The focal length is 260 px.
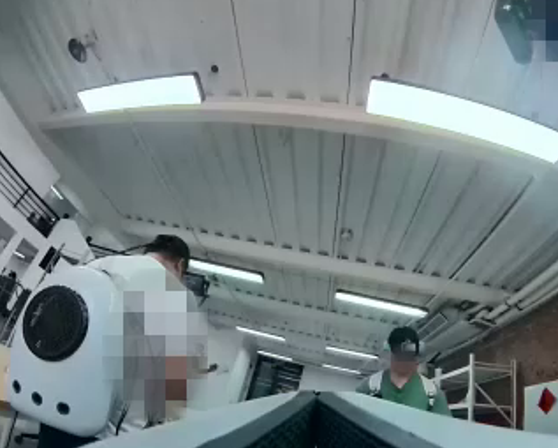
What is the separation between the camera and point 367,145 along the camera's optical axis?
6.228ft

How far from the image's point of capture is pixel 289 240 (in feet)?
10.486

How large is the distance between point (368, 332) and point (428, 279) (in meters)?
2.078

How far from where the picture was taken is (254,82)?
178.4 cm

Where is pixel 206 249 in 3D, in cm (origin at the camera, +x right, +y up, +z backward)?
(-101.6, -34.5, -367.9)

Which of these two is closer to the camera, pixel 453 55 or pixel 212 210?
pixel 453 55

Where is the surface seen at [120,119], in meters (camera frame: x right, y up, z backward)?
(-1.358, 0.915, -2.098)

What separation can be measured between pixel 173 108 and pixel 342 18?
129.4cm

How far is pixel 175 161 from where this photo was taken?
2682 mm

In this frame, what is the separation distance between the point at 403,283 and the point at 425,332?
65.61 inches

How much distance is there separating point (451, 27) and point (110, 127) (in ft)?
9.860

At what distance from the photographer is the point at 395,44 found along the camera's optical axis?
1309 millimetres

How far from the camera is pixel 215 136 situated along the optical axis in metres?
2.289

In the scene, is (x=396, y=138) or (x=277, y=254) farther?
(x=277, y=254)

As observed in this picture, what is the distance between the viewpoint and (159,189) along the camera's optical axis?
3158 millimetres

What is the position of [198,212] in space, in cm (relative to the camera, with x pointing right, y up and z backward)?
(-101.8, 15.4, -332.0)

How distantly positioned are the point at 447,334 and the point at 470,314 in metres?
0.847

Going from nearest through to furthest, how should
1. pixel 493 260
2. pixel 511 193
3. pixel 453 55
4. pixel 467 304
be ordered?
1. pixel 453 55
2. pixel 511 193
3. pixel 493 260
4. pixel 467 304

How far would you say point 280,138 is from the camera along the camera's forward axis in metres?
2.108

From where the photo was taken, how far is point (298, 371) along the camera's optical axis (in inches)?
187.36

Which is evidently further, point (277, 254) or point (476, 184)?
point (277, 254)

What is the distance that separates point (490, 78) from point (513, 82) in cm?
14.8

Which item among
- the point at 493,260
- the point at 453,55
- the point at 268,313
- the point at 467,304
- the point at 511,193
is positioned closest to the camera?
the point at 453,55
